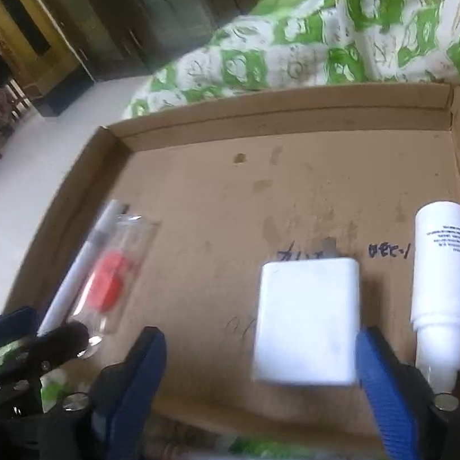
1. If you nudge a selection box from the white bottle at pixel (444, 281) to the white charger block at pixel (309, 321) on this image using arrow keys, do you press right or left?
left
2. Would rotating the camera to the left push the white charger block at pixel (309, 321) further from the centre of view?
yes
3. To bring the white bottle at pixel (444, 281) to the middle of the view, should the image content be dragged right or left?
left
